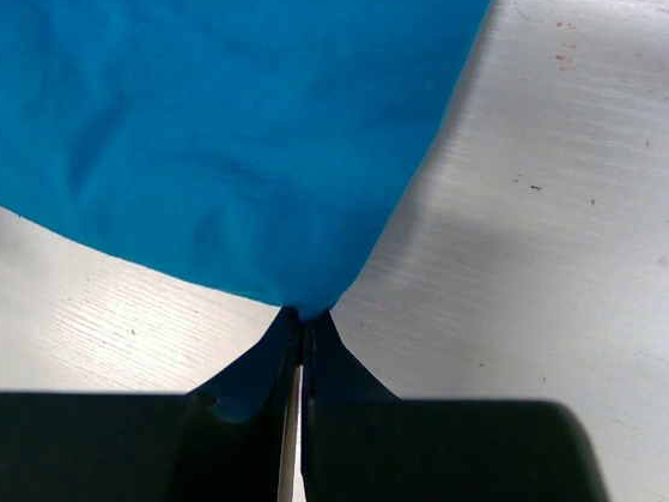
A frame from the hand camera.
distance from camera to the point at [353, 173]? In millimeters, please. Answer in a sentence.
The point at [353, 173] appears at a camera distance of 129 millimeters.
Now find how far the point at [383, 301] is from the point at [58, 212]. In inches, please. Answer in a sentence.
Measured in 3D, the distance from the point at [58, 212] to the point at [383, 301] is 4.6 inches.
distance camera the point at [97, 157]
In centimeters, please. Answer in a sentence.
Relative to the camera, the point at [97, 157] sits at a depth of 15.1 centimeters.
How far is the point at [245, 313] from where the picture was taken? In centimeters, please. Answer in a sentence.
Looking through the camera, the point at [245, 313] is about 17.8 centimeters away.
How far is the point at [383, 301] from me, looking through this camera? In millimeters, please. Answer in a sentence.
The point at [383, 301] has a depth from the camera of 154 millimeters.
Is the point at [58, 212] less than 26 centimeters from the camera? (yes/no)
Yes.
